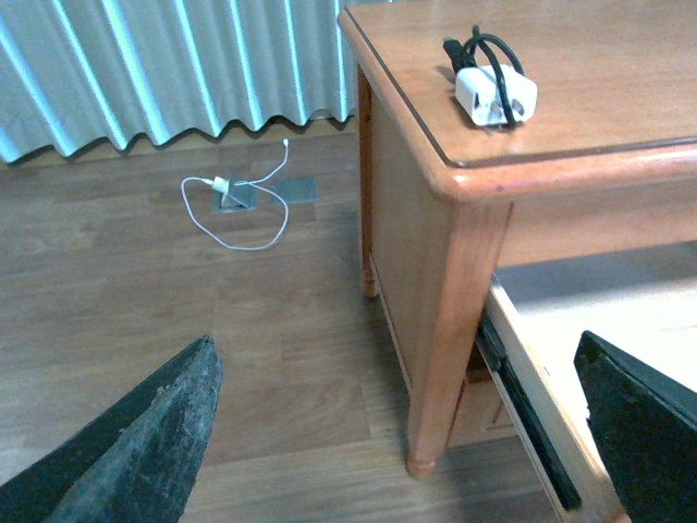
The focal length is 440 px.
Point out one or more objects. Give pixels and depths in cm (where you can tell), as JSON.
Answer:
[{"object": "charger", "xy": [493, 88], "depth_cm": 25.7}, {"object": "thin white cable", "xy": [264, 246]}]

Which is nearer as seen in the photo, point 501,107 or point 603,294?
point 501,107

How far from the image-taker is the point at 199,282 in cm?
93.8

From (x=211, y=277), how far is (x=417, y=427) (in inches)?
24.26

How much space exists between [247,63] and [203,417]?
1389 mm

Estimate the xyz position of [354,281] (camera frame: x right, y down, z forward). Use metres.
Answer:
(0.013, 0.029, 0.923)

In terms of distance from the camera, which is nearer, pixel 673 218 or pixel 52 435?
pixel 673 218

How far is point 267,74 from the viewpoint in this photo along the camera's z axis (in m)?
1.350

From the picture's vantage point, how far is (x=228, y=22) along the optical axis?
3.941ft

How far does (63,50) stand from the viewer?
3.825 ft

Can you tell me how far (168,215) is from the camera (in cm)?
112.7

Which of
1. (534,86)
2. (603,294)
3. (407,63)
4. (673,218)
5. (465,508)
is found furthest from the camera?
(465,508)

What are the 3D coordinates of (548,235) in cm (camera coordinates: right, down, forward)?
(13.7, -2.2, 29.7)

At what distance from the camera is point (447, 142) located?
0.260m

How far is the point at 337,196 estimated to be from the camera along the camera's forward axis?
1.165m

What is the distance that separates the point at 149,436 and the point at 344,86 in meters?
1.452

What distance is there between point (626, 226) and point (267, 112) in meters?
1.323

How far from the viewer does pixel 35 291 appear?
0.934m
